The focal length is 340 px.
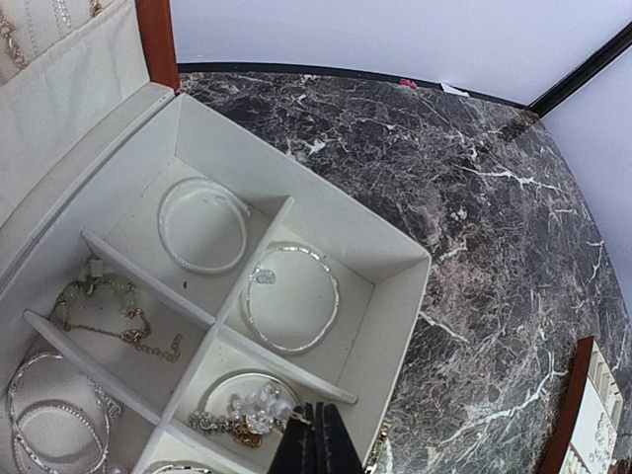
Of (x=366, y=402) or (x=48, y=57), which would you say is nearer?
(x=48, y=57)

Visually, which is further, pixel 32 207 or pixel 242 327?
pixel 242 327

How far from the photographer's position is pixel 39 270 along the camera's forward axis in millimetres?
115

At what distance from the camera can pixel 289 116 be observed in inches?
10.55

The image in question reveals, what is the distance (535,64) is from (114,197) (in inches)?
25.51

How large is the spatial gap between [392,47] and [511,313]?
0.31 m

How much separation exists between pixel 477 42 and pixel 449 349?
15.40 inches

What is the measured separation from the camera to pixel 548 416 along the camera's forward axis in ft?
0.85

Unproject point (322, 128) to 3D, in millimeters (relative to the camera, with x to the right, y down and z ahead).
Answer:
(12, -92, 277)

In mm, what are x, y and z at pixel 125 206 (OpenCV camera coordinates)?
(-104, -18, 174)

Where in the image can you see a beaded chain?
(247,410)

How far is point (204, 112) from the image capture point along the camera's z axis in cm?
16.4

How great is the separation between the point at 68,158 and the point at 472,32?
450 millimetres

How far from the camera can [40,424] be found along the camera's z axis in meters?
0.12

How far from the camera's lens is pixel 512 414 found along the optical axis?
242 millimetres

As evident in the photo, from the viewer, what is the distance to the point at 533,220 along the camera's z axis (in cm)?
37.2

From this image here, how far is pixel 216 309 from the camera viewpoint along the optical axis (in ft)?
0.61

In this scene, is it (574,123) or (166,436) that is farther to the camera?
(574,123)
